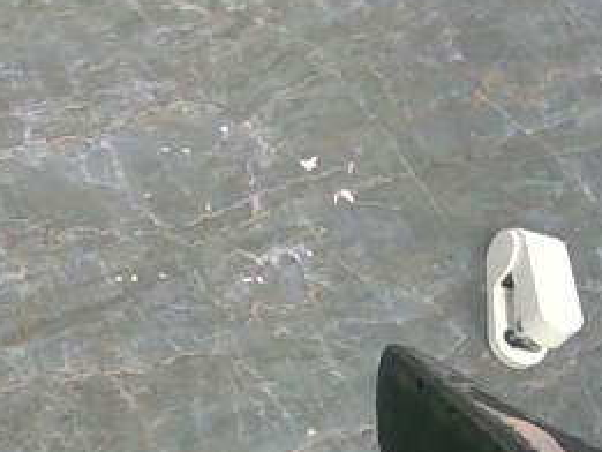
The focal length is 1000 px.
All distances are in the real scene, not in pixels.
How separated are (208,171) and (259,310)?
0.245 feet

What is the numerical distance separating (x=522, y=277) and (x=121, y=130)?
203 mm

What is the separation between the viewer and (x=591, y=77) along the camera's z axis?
0.63 metres

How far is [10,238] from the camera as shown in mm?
433

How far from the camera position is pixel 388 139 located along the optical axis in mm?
544

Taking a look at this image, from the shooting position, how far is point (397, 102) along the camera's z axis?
1.836 feet

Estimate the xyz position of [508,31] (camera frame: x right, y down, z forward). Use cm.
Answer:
(11.6, -11.3, 61.9)

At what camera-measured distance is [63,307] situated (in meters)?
0.43

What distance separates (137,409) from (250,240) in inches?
4.11

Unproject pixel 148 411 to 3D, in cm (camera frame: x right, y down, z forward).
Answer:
(-6.6, 7.9, 42.0)

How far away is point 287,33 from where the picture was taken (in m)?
0.55

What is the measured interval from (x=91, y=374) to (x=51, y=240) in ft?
0.21

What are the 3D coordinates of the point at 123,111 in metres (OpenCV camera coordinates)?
(-0.089, -0.057, 0.489)

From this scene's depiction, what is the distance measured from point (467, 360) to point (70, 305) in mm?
191

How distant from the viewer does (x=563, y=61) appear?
623 mm

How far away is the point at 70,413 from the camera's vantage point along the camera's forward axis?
0.41 metres

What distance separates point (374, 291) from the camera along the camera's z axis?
495 mm
